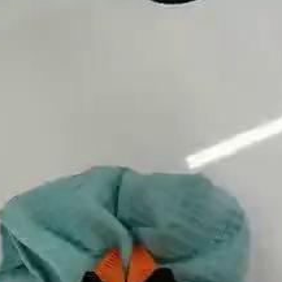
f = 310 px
Identify the one closer to the camera: the surface at <141, 101> or the towel at pixel <190, 223>.
towel at pixel <190, 223>
the surface at <204, 155> or the surface at <212, 254> nearer to camera
surface at <212, 254>
Depth estimate for the surface at <130, 70>, please. In mm, please. Just the number.
294
